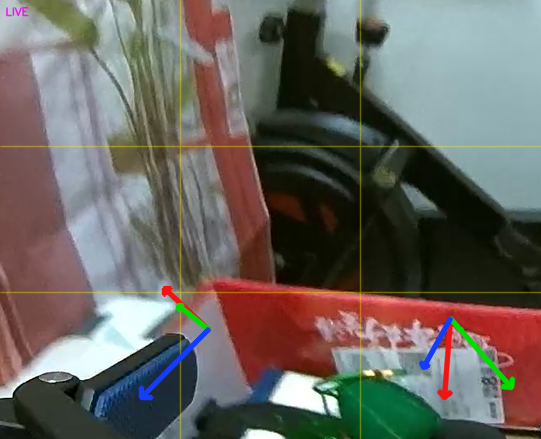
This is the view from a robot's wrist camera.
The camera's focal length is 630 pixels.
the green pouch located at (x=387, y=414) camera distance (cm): 37.0
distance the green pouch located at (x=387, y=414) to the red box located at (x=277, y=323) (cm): 14.4
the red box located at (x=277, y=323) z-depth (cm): 49.2
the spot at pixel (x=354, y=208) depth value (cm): 104.9
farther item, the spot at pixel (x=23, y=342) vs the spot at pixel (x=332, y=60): spot at pixel (x=332, y=60)
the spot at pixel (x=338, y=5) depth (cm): 114.7
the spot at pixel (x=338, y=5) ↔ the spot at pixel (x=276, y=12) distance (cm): 12.8
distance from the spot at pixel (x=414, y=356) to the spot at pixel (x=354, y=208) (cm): 61.3
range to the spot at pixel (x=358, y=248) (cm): 107.2
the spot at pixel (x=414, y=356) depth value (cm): 44.9
